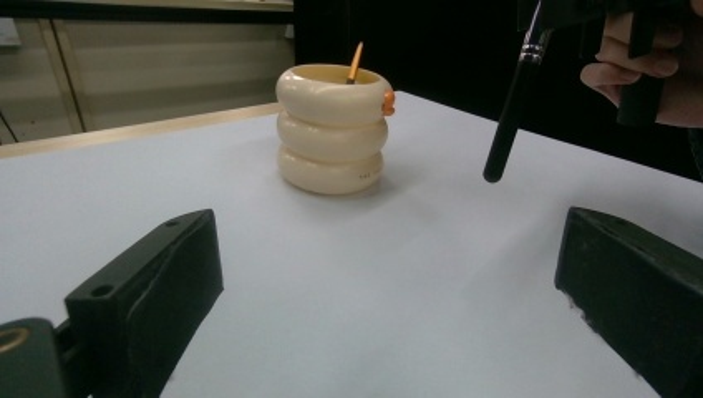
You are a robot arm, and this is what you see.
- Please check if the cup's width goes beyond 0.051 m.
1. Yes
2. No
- 1.
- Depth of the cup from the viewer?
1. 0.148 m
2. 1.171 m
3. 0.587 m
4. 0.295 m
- 4.
